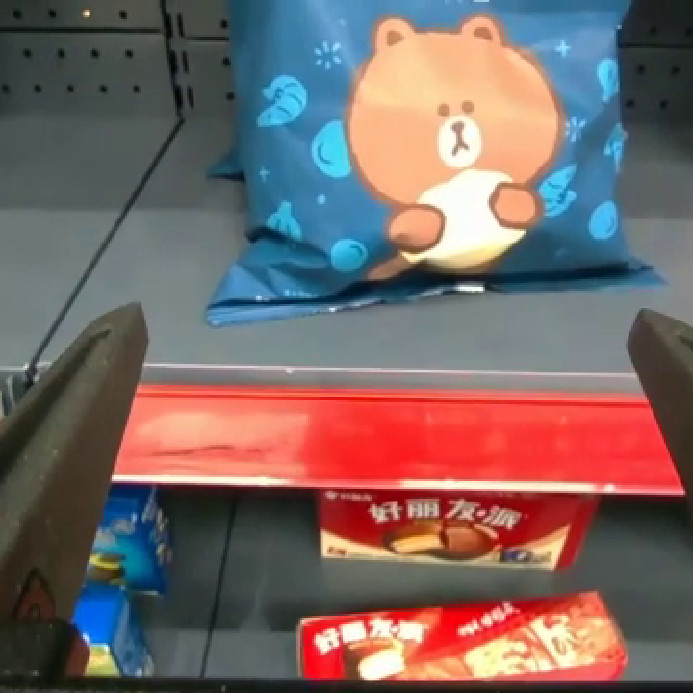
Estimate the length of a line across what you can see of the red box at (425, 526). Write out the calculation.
Real size ≈ 25.7 cm
Opposite edges: (319, 523), (585, 532)
Size in the image = √((585 − 319)² + (532 − 523)²) = 266 px
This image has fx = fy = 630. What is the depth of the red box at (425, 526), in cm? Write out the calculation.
Distance from the camera = focal length × real size / size in the image = 630 × 25.7 / 266 = 60.9 cm
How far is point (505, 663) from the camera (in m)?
0.470
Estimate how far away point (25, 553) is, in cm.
7.3
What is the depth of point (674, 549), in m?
0.643
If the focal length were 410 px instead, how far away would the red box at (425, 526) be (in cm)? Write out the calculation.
Distance from the camera = focal length × real size / size in the image = 410 × 25.7 / 266 = 39.6 cm
